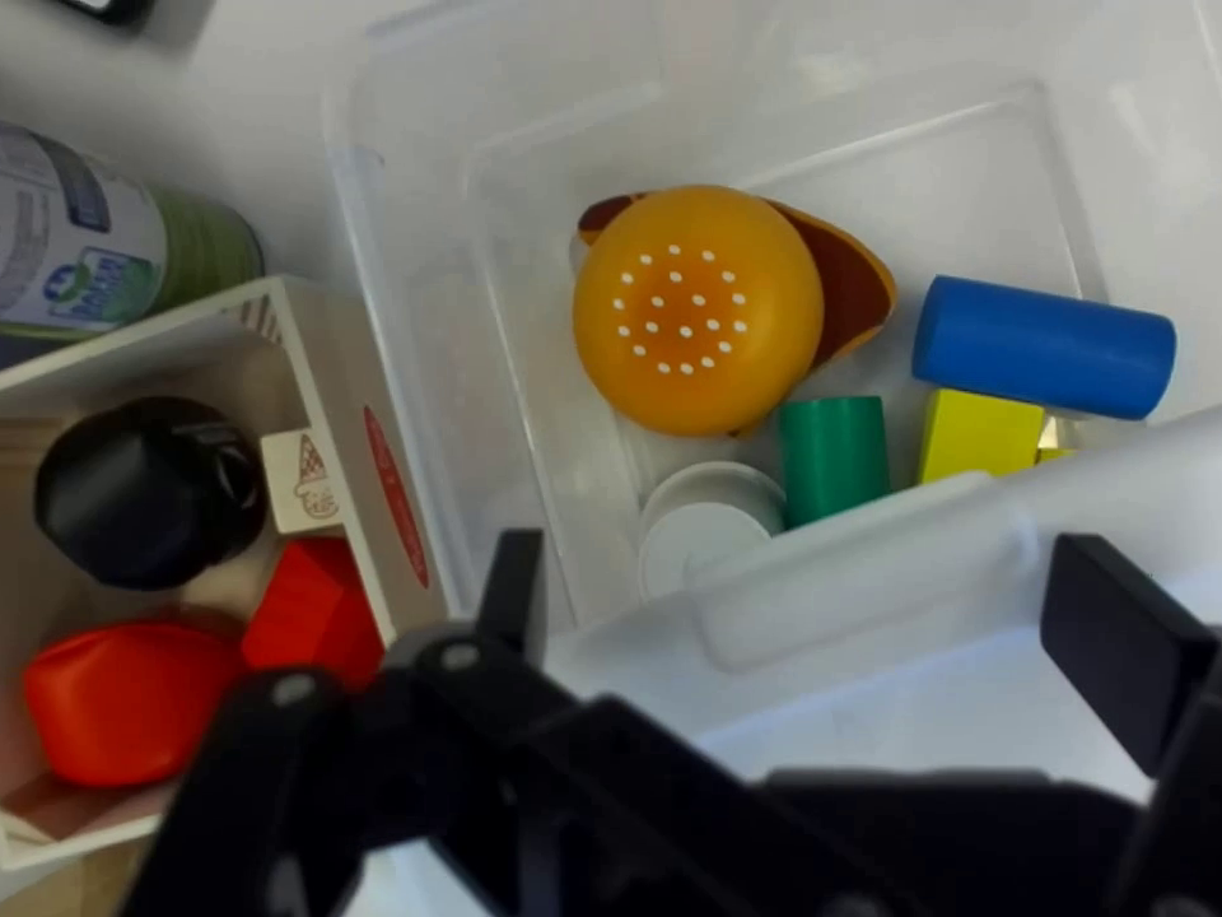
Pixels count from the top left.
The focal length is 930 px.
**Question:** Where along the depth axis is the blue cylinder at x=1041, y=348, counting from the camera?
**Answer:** Around 9.6 inches.

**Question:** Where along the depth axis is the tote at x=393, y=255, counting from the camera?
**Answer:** Around 7.8 inches.

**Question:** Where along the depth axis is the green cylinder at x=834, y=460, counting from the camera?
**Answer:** Around 9.9 inches.

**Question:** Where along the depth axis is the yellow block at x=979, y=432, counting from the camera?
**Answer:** Around 10.2 inches.

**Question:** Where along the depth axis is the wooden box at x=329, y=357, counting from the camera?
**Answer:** Around 9.9 inches.

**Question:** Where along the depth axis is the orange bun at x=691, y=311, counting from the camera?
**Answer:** Around 10.0 inches.

